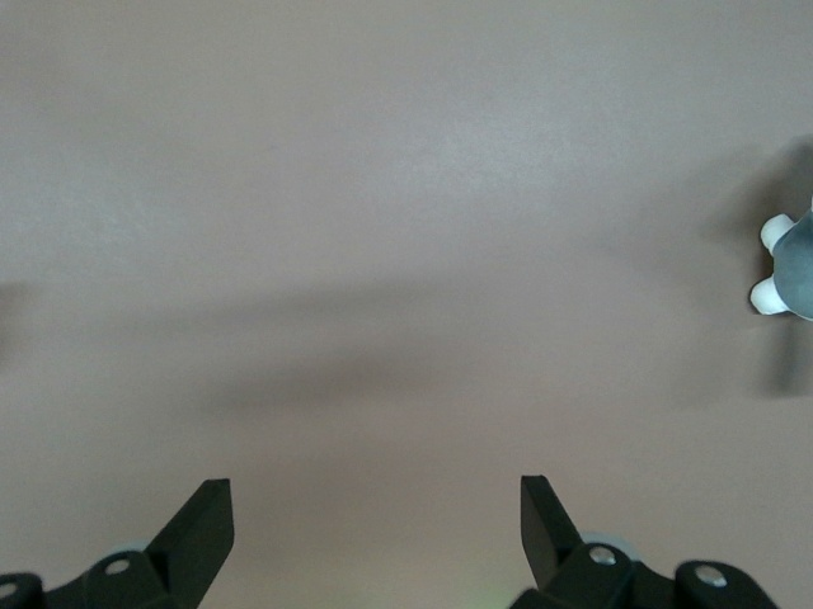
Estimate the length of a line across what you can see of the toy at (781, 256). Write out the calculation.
Actual size ~ 10.7 cm
Edge pixels: (781, 215), (781, 312)
Size in pixels = 312 - 215 = 97 px
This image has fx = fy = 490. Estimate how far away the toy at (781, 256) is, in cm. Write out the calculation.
Depth = focal length * actual size / size in pixels = 490 * 10.7 / 97 = 54.1 cm
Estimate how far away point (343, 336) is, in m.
0.58
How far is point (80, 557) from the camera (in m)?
0.65
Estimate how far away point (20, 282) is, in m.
0.58
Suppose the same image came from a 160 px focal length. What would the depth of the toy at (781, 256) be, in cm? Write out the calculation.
Depth = focal length * actual size / size in pixels = 160 * 10.7 / 97 = 17.6 cm
